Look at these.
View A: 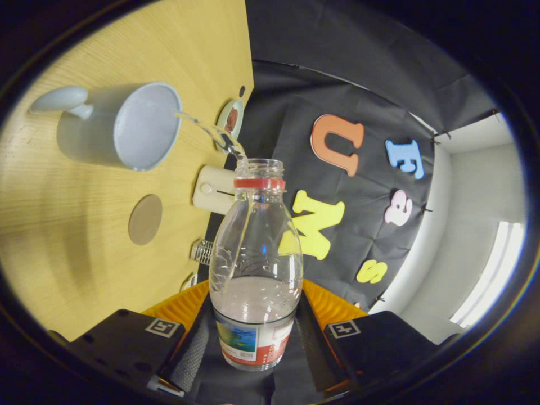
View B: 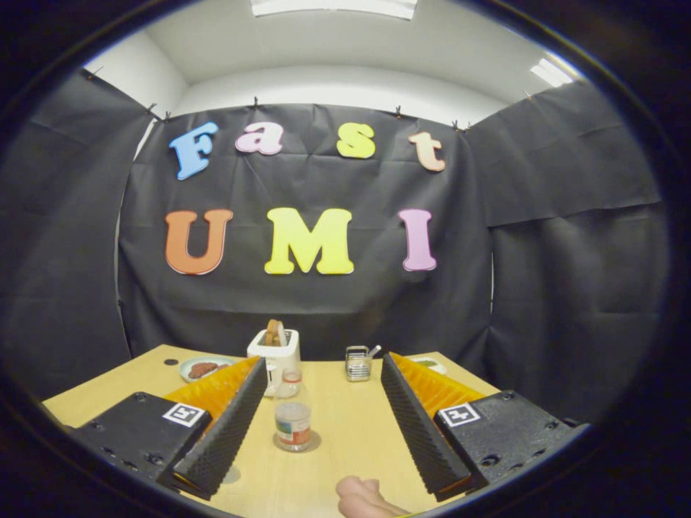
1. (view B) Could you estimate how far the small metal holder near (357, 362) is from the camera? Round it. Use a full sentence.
The distance from the camera to the small metal holder near (357, 362) is 25in.
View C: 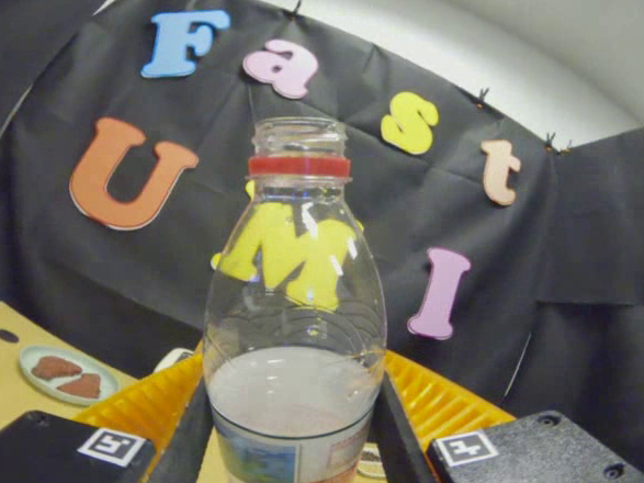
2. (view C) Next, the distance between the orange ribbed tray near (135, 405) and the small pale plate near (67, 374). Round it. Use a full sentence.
The real-world distance between the orange ribbed tray near (135, 405) and the small pale plate near (67, 374) is approximately 26in.
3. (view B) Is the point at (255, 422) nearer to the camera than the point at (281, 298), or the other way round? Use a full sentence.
Measured from the camera, the closer of the point at (281, 298) and the point at (255, 422) is the point at (255, 422).
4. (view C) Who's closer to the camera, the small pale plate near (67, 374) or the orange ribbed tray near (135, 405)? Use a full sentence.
Of the two, the small pale plate near (67, 374) and the orange ribbed tray near (135, 405), the one nearest the camera is the orange ribbed tray.
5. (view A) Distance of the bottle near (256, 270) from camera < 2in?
Nope.
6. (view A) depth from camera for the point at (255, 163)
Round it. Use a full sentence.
The range from the camera to the point at (255, 163) is 4in.
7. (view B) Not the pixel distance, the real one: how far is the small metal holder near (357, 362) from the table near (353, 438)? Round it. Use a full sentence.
Measured in 3D, the distance from the small metal holder near (357, 362) to the table near (353, 438) is 12in.
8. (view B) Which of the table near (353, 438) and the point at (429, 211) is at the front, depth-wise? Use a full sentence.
Between the table near (353, 438) and the point at (429, 211), the one more in the foreground is the table near (353, 438).
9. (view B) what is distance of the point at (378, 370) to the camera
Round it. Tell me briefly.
The point at (378, 370) is at a depth of 26in.
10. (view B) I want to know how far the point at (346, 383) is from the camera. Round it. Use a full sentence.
Relative to the camera, the point at (346, 383) sits at a depth of 23in.
